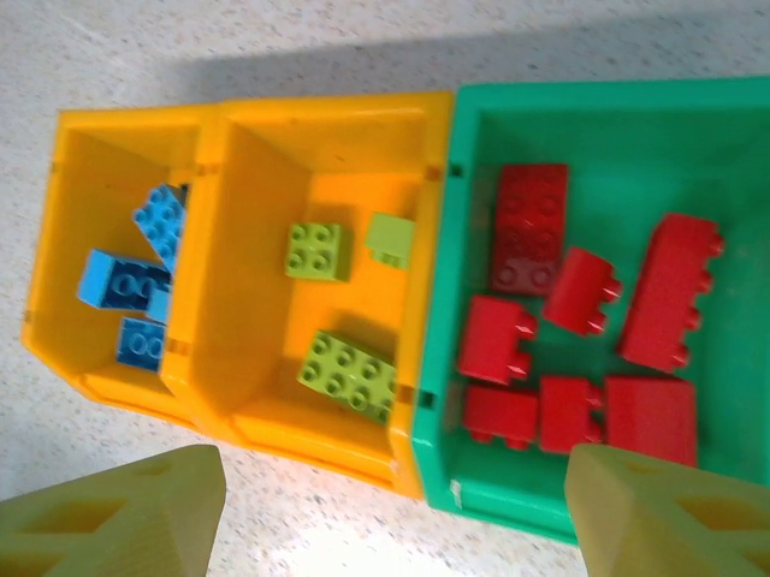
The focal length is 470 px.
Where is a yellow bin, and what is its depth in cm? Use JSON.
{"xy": [268, 165], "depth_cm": 25.5}
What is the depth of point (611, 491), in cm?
7.6
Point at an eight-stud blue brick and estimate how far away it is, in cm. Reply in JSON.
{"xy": [159, 219], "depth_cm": 28.1}
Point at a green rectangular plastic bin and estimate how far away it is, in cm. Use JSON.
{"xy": [651, 149], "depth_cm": 19.2}
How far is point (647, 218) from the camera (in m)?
0.23
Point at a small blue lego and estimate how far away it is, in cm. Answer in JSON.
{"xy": [116, 281], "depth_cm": 27.5}
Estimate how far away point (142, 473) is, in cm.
7.7
